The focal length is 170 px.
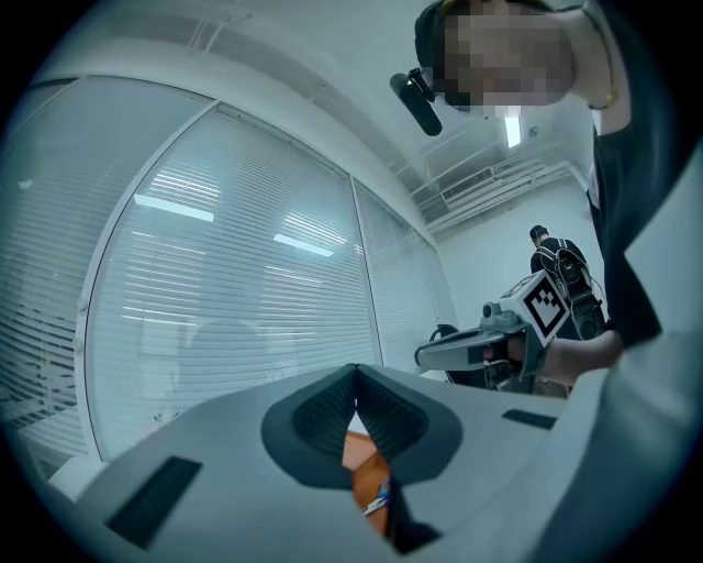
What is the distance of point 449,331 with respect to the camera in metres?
1.029

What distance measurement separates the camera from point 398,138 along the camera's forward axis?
166.2cm

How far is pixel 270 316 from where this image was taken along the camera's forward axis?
0.510 meters

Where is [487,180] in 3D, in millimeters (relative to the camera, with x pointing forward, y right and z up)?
(1758, 1920, 1426)

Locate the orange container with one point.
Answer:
(359,453)

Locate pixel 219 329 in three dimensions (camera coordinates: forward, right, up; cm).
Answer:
(38.3, -37.5, -13.7)

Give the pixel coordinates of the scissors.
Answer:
(381, 500)

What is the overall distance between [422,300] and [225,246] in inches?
57.87

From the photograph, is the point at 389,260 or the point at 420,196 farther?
the point at 420,196

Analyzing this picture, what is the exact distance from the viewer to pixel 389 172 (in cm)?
216.1

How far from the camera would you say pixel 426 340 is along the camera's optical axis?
1.268m

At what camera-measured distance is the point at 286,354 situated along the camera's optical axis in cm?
50.5

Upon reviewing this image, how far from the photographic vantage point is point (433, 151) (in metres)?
1.892

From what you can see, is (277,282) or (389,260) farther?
(389,260)

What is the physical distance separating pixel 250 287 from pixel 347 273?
47.3cm

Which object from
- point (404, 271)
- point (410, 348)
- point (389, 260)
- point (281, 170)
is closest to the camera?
point (281, 170)

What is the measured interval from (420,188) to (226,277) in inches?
110.76

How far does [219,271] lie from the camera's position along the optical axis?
1.393 ft

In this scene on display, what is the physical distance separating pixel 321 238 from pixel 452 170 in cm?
278.5
